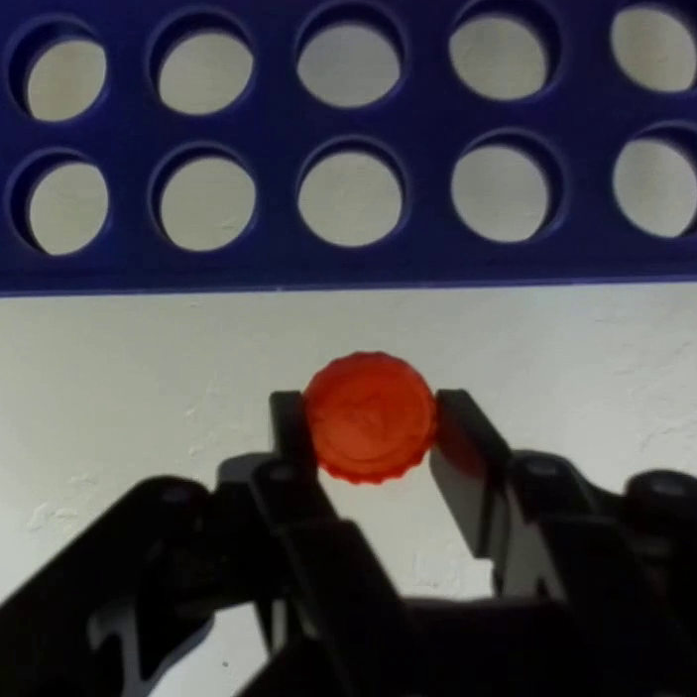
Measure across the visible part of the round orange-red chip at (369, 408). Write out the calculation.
Physical size: about 2.8 cm
Edge pixels: (357, 354), (386, 478)
Size in pixels = sqrt((386 - 357)^2 + (478 - 354)^2) = 127 px
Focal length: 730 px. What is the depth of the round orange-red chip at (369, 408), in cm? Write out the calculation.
Distance from the camera = focal length * physical size / size in pixels = 730 * 2.8 / 127 = 16.1 cm
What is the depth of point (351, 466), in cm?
15.8
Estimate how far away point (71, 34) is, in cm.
18.2
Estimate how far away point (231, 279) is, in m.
0.171
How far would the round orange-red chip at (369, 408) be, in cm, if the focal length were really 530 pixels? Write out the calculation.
Distance from the camera = focal length * physical size / size in pixels = 530 * 2.8 / 127 = 11.7 cm
